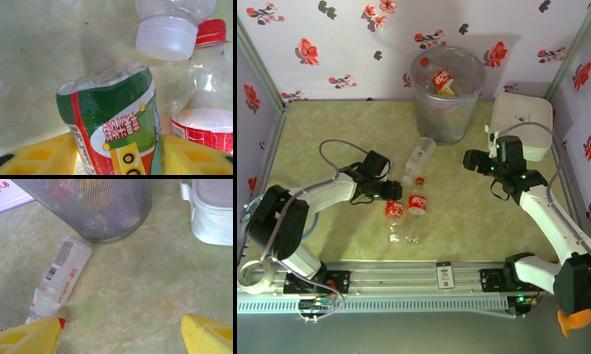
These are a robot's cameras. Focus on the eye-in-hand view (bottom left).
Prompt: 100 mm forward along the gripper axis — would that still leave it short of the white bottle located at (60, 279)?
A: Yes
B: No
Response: A

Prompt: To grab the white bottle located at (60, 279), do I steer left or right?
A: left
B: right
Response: A

